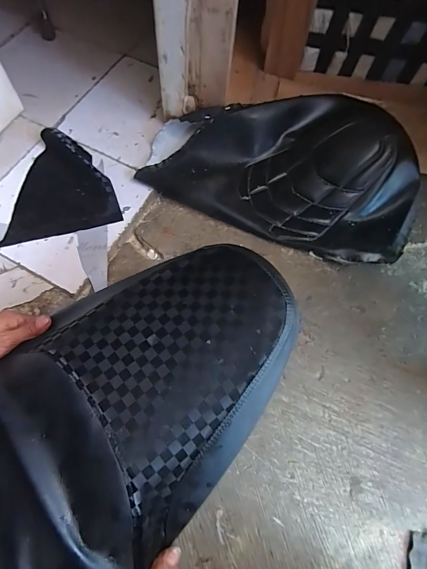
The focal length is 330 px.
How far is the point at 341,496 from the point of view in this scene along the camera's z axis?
0.47 meters

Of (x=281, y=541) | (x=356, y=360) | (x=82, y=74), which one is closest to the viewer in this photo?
(x=281, y=541)

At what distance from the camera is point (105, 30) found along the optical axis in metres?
0.85

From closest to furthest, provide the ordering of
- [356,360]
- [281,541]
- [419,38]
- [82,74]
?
[281,541]
[356,360]
[419,38]
[82,74]

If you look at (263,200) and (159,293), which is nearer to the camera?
(159,293)

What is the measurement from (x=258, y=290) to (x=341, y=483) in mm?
326

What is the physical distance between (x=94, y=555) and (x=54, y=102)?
0.86 meters

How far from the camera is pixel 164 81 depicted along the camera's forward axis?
2.115 feet

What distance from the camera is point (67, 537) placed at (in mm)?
324

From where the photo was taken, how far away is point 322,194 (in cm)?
67.3

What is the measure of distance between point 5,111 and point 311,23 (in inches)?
26.52

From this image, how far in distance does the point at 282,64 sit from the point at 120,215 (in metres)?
0.52

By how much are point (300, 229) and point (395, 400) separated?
337mm

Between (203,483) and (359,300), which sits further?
(359,300)

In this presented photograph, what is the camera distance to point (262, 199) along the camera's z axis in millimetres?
672

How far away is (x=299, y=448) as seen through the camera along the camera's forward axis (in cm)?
49.6

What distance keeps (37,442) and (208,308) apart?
0.805 feet

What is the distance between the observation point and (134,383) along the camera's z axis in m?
0.36

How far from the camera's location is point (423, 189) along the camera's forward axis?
0.70 meters

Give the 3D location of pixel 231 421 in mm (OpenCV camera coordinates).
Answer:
(20, 157, 368)

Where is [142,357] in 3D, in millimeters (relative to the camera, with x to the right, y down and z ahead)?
(-83, 85, 371)

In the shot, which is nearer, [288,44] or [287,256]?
[287,256]

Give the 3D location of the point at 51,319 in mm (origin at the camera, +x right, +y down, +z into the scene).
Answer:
(-240, 52, 471)
